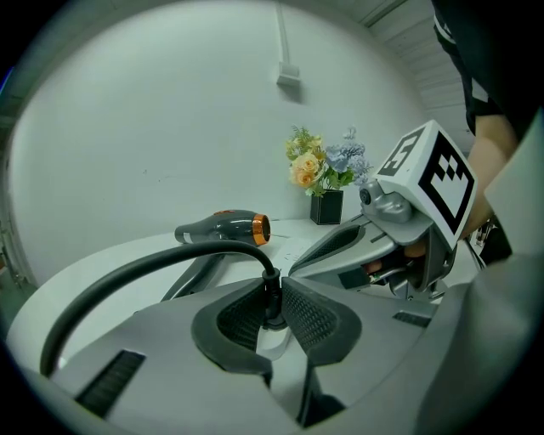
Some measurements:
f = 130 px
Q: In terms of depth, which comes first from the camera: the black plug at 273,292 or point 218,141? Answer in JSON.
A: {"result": "black plug at 273,292"}
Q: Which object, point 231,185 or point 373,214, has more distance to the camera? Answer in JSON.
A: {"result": "point 231,185"}
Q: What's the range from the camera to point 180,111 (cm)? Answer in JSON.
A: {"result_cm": 31.5}
